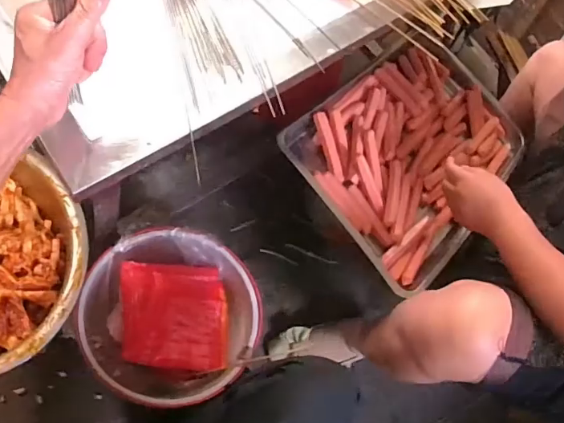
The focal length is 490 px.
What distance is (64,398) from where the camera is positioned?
72.2cm

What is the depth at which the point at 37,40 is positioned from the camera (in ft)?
1.036

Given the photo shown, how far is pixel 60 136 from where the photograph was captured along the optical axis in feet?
1.348

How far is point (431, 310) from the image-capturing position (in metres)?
0.539

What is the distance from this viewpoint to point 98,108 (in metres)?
0.417

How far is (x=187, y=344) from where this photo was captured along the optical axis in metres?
0.616

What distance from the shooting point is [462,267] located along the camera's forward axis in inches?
30.48

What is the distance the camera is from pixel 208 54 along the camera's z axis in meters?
0.479

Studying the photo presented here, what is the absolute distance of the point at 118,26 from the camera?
46.8 centimetres

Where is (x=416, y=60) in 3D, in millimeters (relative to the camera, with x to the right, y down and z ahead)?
(268, -262, 880)
